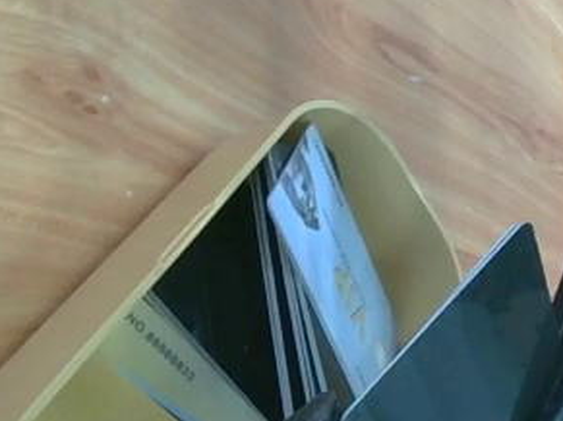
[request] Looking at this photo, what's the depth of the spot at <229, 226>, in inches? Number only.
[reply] 9.7
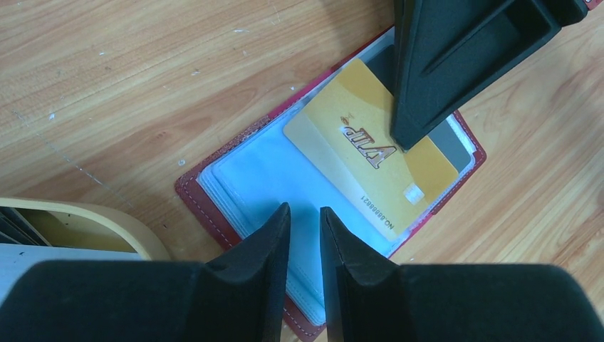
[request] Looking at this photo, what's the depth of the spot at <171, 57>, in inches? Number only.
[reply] 5.9
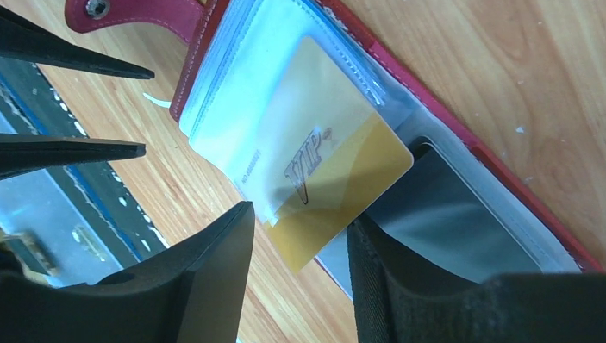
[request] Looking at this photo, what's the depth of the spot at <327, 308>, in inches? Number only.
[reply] 8.2
